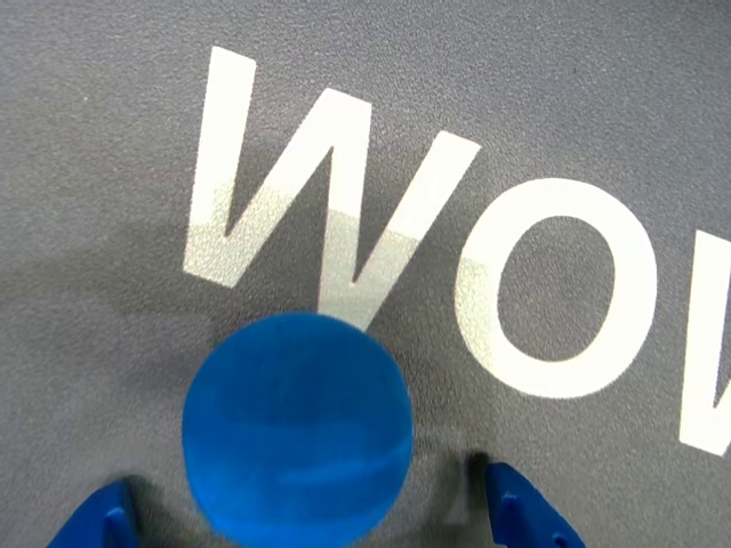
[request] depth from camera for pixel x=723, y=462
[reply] Approx. 3.5 in.
